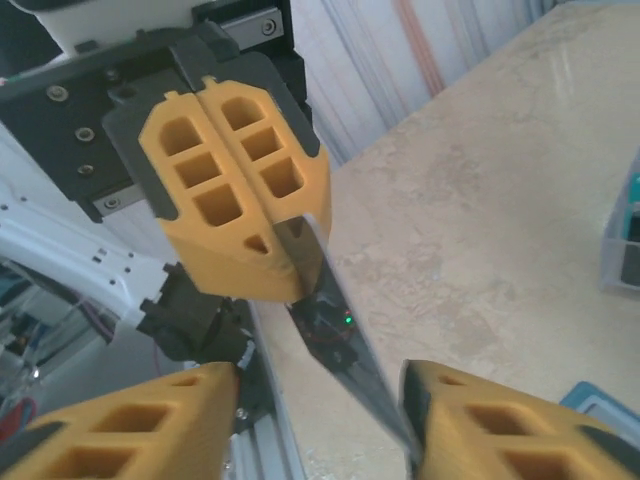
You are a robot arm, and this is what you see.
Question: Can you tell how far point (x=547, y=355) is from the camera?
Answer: about 12.4 inches

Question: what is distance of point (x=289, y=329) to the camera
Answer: about 19.5 inches

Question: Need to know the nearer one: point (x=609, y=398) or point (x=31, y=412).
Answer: point (x=609, y=398)

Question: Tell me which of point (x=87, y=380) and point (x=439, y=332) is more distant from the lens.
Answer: point (x=87, y=380)

